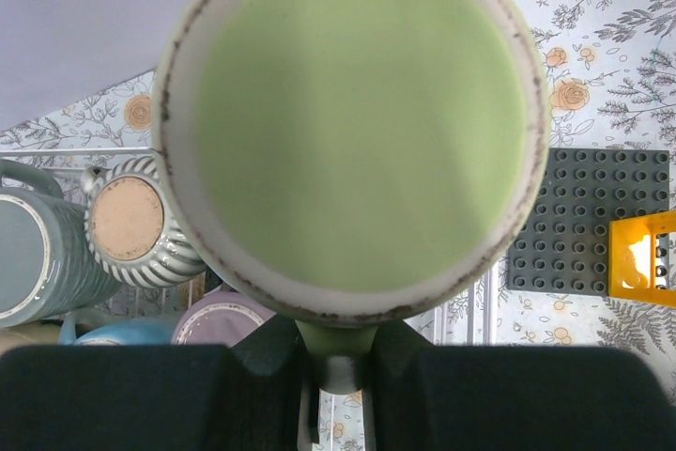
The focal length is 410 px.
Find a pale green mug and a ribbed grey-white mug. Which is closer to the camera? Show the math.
Pale green mug: pixel (350, 141), depth ~ 6.1 cm
Ribbed grey-white mug: pixel (139, 225), depth ~ 27.9 cm
Comparison: 6.1 < 27.9
Answer: pale green mug
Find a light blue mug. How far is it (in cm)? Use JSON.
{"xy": [125, 331], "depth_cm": 27.5}
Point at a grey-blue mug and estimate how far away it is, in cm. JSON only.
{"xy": [3, 254], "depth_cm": 28.5}
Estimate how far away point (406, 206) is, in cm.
6.2
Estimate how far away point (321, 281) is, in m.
0.064
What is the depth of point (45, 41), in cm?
34.8
